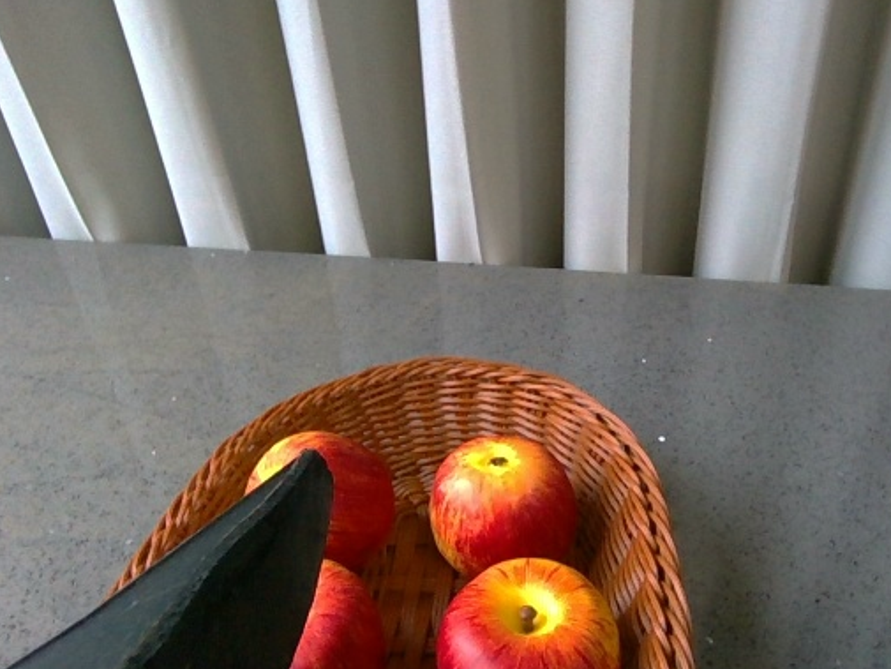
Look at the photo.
Along the gripper's pointing direction, would the wicker basket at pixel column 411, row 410 lie beyond a 510 millimeters advance?
A: Yes B: No

B

What's the distance from my viewpoint to the apple at pixel column 501, row 503?
A: 228 millimeters B: 453 millimeters C: 162 millimeters D: 321 millimeters

D

Along the hand's up/down axis, how far is the apple at pixel column 501, row 503 from the gripper's pointing line?
A: 161 millimeters up B: 161 millimeters down

B

does the gripper need to shift left to line up with the apple at pixel column 501, row 503
A: No B: Yes

B

Left or right: where is the wicker basket relative to the jaws?
A: right B: left

B

